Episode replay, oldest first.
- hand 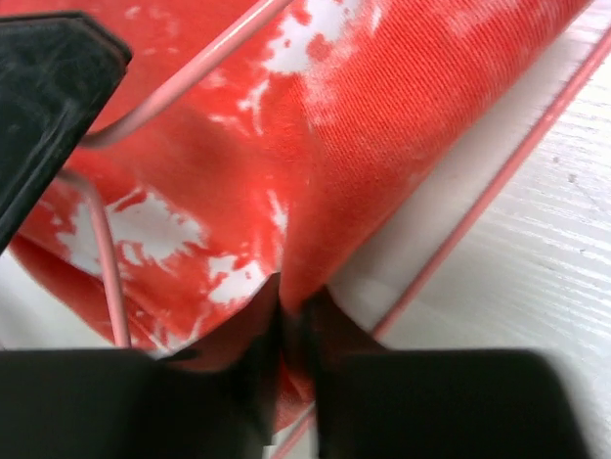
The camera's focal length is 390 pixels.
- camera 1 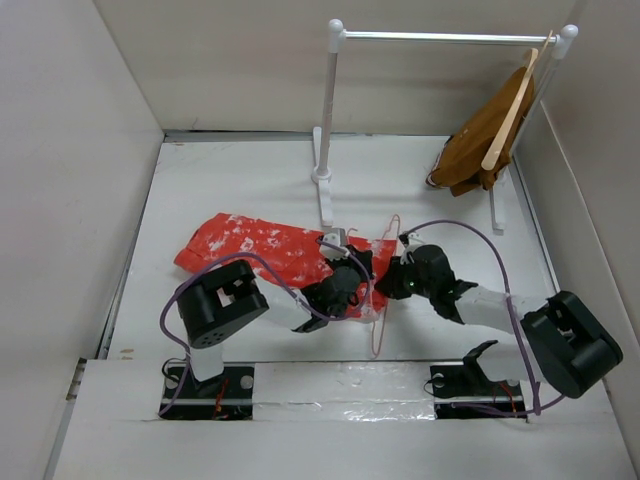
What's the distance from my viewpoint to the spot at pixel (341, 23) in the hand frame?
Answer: 11.9 centimeters
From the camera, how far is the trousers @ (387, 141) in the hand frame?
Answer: 9.6 centimeters
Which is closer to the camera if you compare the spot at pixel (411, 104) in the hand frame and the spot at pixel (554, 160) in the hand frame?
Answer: The spot at pixel (411, 104) in the hand frame
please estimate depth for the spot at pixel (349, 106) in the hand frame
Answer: 9.8 centimeters
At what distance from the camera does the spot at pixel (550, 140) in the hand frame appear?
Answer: 11.6 centimeters
